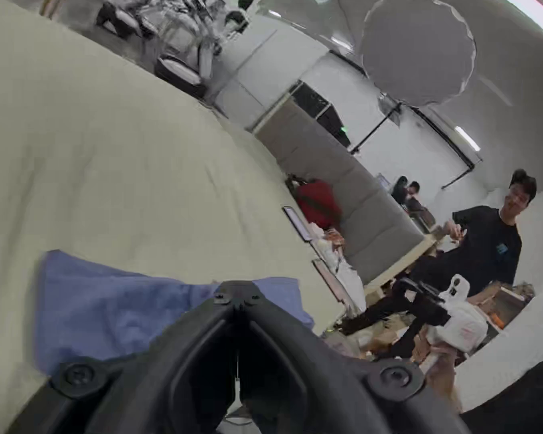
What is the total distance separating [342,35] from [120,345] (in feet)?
33.128

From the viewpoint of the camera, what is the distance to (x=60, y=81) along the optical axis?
285 mm

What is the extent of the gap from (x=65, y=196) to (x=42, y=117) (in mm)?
177

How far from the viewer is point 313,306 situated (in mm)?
559

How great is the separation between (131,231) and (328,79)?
27.239ft

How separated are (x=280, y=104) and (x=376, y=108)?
20.586ft

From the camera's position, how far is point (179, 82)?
6.585 ft

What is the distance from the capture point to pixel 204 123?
2.792 feet

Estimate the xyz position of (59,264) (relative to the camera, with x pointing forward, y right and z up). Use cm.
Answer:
(15.9, -20.7, -5.8)

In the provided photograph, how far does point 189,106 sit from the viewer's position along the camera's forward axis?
2.868 feet

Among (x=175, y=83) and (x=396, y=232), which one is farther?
(x=175, y=83)

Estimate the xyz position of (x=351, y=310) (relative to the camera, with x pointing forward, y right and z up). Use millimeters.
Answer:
(731, 280, -326)

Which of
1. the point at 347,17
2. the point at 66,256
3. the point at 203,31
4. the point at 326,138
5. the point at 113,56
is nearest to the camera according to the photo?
the point at 66,256

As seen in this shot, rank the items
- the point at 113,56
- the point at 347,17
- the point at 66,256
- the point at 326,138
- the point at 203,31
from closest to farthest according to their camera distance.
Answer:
the point at 66,256 < the point at 113,56 < the point at 326,138 < the point at 203,31 < the point at 347,17

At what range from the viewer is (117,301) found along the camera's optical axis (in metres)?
0.187

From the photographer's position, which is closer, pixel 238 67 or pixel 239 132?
pixel 239 132

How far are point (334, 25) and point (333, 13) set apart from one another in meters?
0.607

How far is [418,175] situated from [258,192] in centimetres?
667.2

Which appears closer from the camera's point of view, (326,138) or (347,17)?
(326,138)

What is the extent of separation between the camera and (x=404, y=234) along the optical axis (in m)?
0.929

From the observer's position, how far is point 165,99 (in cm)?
71.0

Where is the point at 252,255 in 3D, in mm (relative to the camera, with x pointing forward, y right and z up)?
(499, -40, -86)

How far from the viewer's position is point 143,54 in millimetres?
2403
